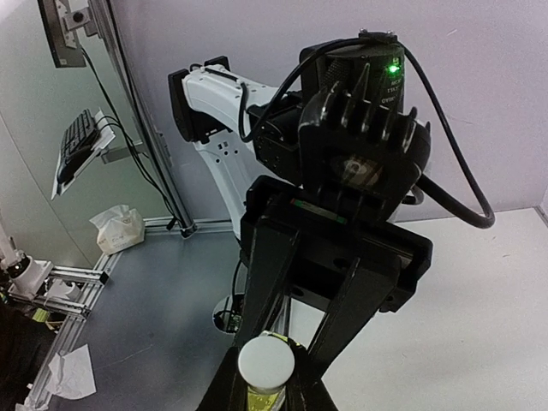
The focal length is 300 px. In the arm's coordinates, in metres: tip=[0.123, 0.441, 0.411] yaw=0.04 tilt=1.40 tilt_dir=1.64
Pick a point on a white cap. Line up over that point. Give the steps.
White cap: pixel (267, 359)
Going straight down, the gripper lands at: (274, 353)
Offset right in the picture ≈ 0.001 m
Offset up in the picture ≈ -0.009 m
Picture right, in the arm's axes = (cos(yaw), sin(yaw)) = (cos(0.04), sin(0.04)) = (0.999, 0.040)
Picture up, in the arm's axes = (-sin(yaw), cos(yaw)) = (-0.040, 0.999)
Move = offset right · picture right + offset up · picture up = 0.001 · (0.999, 0.040) + (-0.009) · (-0.040, 0.999) = (0.001, -0.009) m
New position = tip + move = (0.123, 0.441) + (0.001, -0.009) = (0.124, 0.432) m
Length of the move = √(0.001² + (-0.009)²) = 0.009 m
Lined up to begin with (within 0.02 m)? 0.009 < 0.02, so yes
